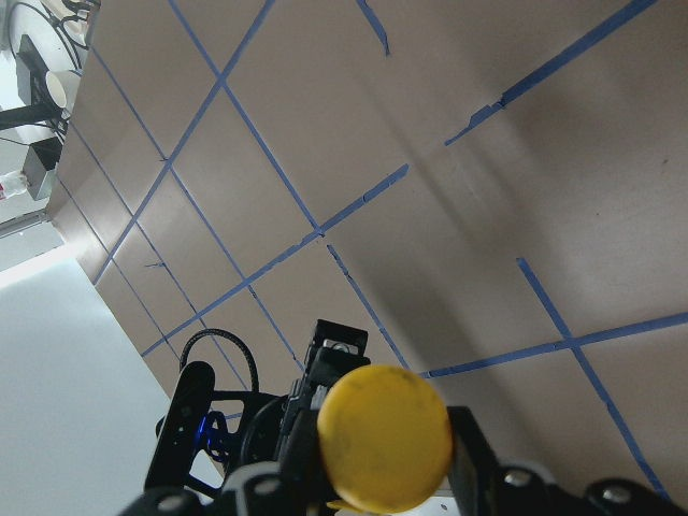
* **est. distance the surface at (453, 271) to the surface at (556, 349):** 13 cm
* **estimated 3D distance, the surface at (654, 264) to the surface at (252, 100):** 49 cm
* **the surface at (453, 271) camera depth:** 56 cm
